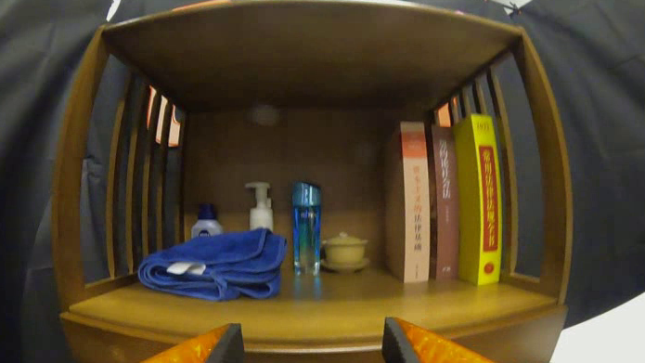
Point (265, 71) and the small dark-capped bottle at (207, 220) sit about 32.9 cm from each other.
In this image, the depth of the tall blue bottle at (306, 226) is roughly 53.8 cm.
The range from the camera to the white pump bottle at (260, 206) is 56.4 cm.
